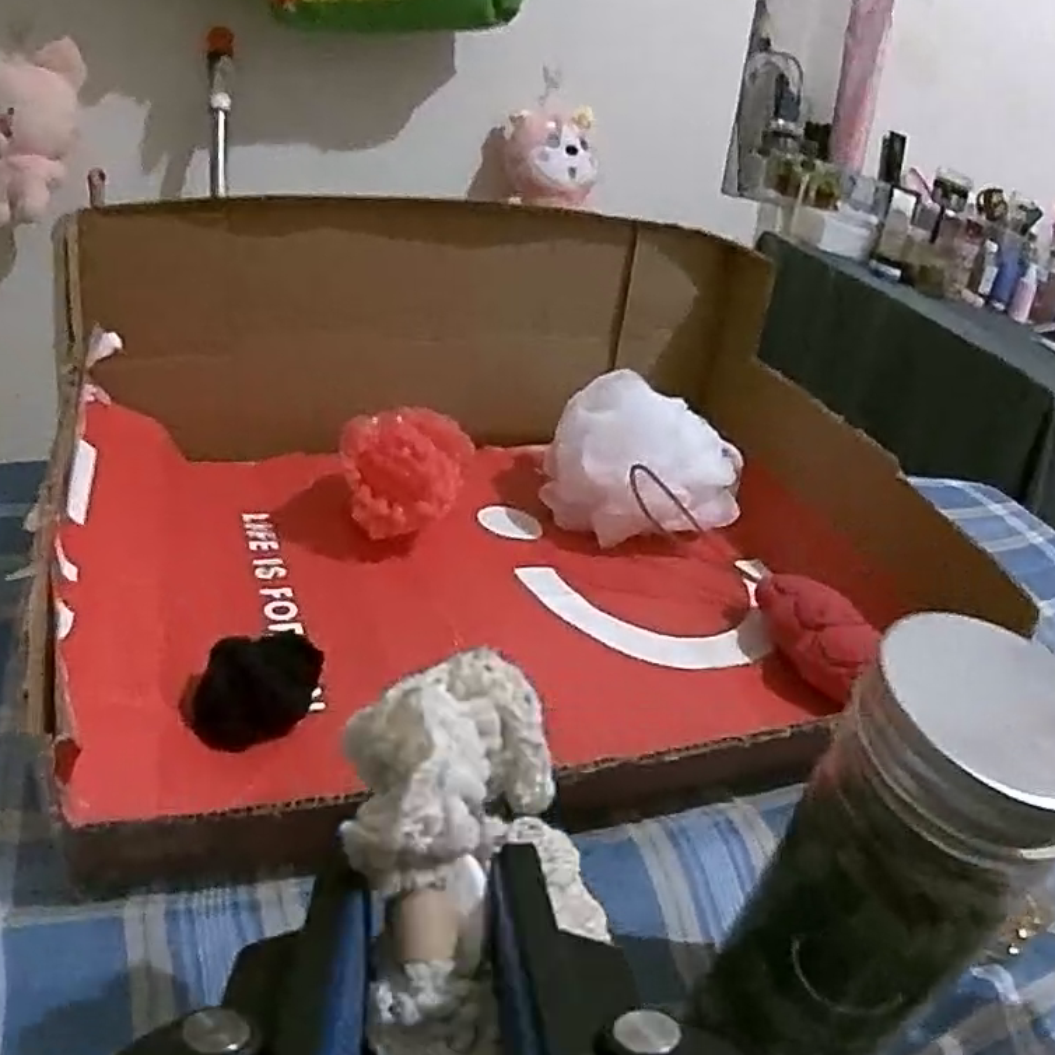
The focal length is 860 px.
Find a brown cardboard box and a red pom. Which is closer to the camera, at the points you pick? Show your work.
Brown cardboard box: at (265, 323), depth ≈ 39.3 cm
Red pom: at (405, 462), depth ≈ 35.3 cm
Depths: 35.3 < 39.3
Answer: red pom
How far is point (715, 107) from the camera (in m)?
1.13
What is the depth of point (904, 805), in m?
0.14
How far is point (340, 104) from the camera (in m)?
1.03
